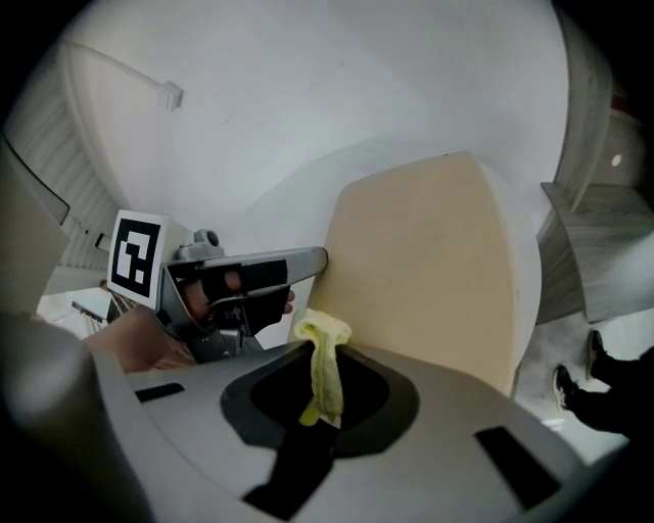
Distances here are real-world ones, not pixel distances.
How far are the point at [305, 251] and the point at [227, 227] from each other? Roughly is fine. About 1295 mm.
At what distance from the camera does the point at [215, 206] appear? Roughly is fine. About 871 mm.
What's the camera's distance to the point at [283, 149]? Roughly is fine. About 452 mm.
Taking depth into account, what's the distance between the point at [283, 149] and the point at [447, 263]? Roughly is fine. About 585 mm.
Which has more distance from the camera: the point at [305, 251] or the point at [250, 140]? The point at [250, 140].
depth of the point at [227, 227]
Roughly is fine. About 1117 mm.
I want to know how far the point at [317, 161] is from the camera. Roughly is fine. About 434 mm.
